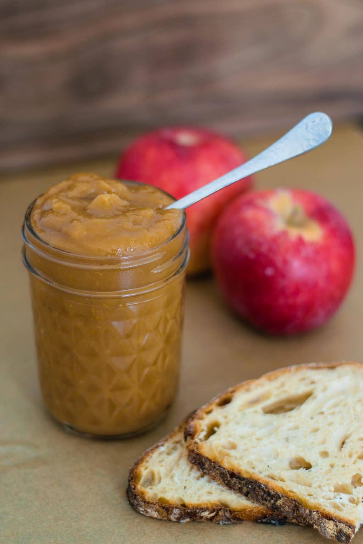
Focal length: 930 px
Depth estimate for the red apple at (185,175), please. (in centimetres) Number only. 50.6
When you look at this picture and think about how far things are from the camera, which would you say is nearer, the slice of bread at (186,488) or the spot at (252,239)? slice of bread at (186,488)
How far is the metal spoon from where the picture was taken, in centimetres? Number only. 40.6
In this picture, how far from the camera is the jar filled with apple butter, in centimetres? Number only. 37.3
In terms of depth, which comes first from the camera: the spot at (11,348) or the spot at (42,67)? spot at (11,348)
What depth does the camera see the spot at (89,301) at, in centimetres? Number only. 37.3
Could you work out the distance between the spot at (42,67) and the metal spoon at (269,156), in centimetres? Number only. 24.7
